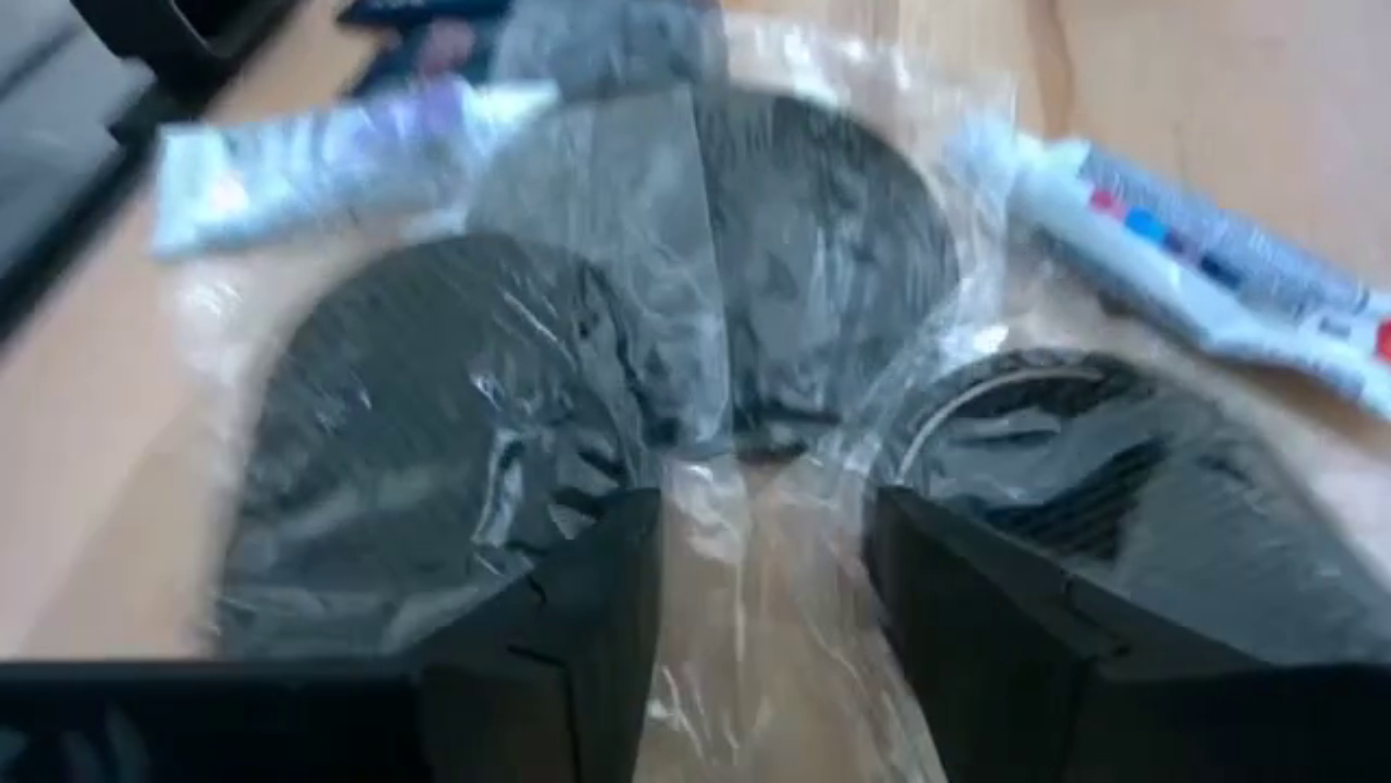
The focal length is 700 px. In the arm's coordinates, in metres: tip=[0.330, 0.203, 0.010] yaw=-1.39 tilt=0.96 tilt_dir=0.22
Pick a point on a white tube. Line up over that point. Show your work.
White tube: pixel (329, 162)
Going straight down, the gripper lands at: (765, 533)
Gap right in the image ≈ -0.094 m
Gap up in the image ≈ 0.086 m
Image right, in the arm's axes = (cos(yaw), sin(yaw)) = (cos(-1.39), sin(-1.39)) = (0.180, -0.984)
Image up, in the arm's axes = (-sin(yaw), cos(yaw)) = (0.984, 0.180)
Move = gap right × image right + gap up × image up = -0.094 × (0.180, -0.984) + 0.086 × (0.984, 0.180) = (0.068, 0.108) m
Target = tip + move = (0.330, 0.203) + (0.068, 0.108) = (0.398, 0.311) m
Distance to move = √(0.068² + 0.108²) = 0.128 m
Lined up before moving (within 0.02 m)? 0.128 ≥ 0.02, so no
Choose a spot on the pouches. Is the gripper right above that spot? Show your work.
Pouches: pixel (718, 370)
Going straight down, the gripper lands at: (765, 533)
Gap right in the image ≈ -0.007 m
Gap up in the image ≈ 0.025 m
Image right, in the arm's axes = (cos(yaw), sin(yaw)) = (cos(-1.39), sin(-1.39)) = (0.180, -0.984)
Image up, in the arm's axes = (-sin(yaw), cos(yaw)) = (0.984, 0.180)
Move = gap right × image right + gap up × image up = -0.007 × (0.180, -0.984) + 0.025 × (0.984, 0.180) = (0.023, 0.011) m
Target = tip + move = (0.330, 0.203) + (0.023, 0.011) = (0.353, 0.214) m
Distance to move = √(0.023² + 0.011²) = 0.025 m
Lined up (within 0.02 m)? 0.025 ≥ 0.02, so no
